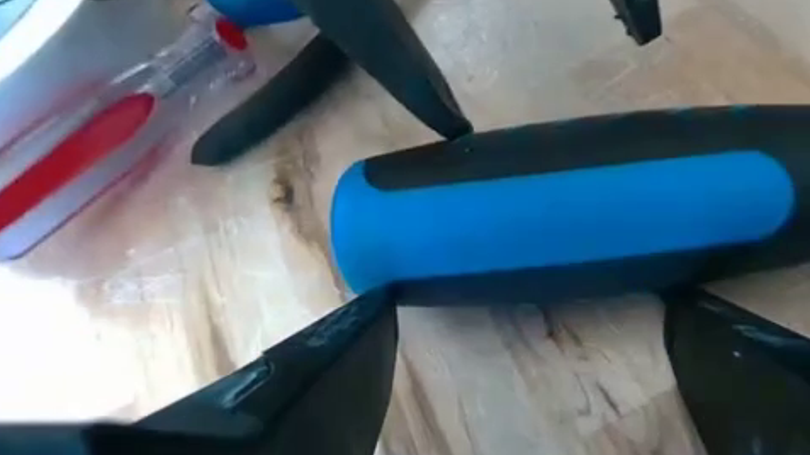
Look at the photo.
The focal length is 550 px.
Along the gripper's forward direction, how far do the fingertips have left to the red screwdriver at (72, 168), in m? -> Close to 0.046 metres.
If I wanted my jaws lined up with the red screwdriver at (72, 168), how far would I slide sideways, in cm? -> About 12.0 centimetres to the left.
